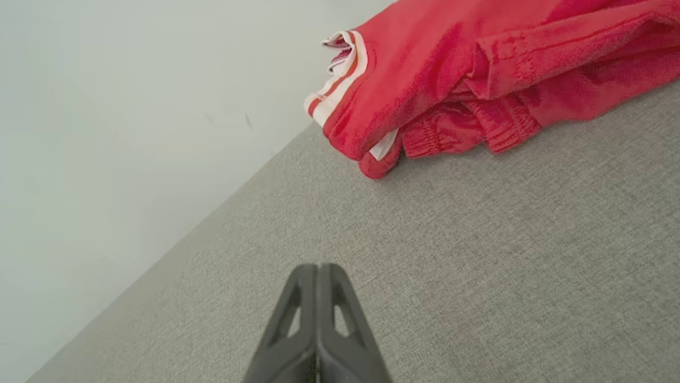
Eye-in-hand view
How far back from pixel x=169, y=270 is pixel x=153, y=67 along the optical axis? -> about 12 cm
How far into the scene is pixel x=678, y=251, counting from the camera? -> about 16 cm
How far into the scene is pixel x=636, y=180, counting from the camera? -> about 18 cm
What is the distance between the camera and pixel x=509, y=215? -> about 21 cm
